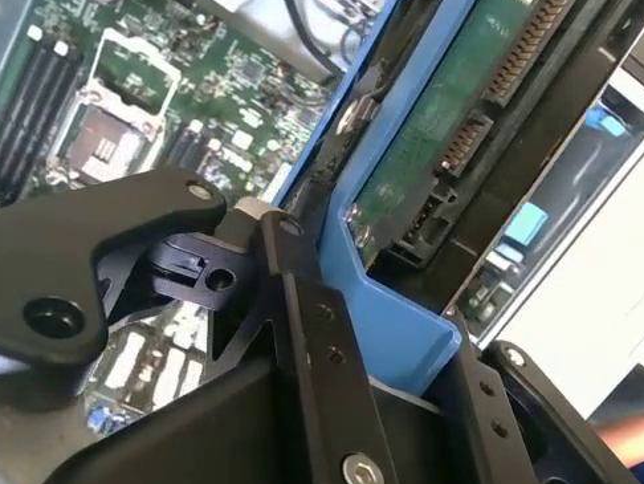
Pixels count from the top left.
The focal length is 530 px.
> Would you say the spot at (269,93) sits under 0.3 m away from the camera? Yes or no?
no
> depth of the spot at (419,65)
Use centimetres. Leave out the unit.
13.2
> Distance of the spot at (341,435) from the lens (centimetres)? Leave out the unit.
6.9
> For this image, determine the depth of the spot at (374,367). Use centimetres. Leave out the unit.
11.3
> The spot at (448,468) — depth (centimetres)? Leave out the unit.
8.9
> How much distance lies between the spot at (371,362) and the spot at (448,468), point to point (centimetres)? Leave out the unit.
2.9
